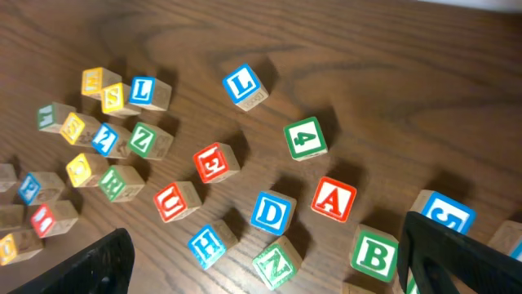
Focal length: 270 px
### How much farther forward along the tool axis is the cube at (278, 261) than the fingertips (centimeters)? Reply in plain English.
Counting only the direction the gripper points, the cube at (278, 261) is ahead of the jaw tips by 9.0 centimeters.

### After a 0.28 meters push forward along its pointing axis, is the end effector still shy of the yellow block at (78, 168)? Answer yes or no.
No.

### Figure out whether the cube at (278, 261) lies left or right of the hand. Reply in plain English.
The side of the gripper that the cube at (278, 261) is on is the right.

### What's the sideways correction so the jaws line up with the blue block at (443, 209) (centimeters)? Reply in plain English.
Seen from the wrist camera, the blue block at (443, 209) is offset from the fingertips by 13.4 centimeters to the right.

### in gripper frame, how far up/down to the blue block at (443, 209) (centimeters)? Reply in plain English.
For the arm to point straight at the blue block at (443, 209), its up/down shift in the gripper's own frame is 5.0 centimeters down.

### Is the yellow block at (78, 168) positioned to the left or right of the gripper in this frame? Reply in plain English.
To reach the yellow block at (78, 168), the hand has to go left.

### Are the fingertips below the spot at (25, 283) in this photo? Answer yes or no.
No.

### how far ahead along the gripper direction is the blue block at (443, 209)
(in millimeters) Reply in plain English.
For the fingertips to be even with the blue block at (443, 209), the arm must advance 83 millimeters.

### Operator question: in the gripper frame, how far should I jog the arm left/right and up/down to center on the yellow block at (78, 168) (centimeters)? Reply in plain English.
The sideways and vertical offset from the gripper's axis to the yellow block at (78, 168) is 20.8 centimeters to the left and 7.8 centimeters down.

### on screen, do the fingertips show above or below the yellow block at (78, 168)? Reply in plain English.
In the shot, the fingertips are below the yellow block at (78, 168).

